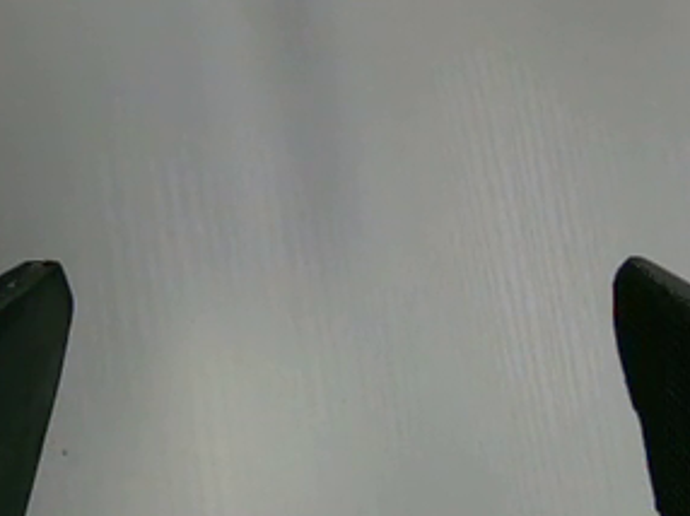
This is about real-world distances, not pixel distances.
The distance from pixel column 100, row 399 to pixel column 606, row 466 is 7.6 inches.
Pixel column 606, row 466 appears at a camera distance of 14.6 inches.
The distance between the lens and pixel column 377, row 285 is 13.6 inches.
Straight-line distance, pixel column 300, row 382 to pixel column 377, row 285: 1.7 inches.
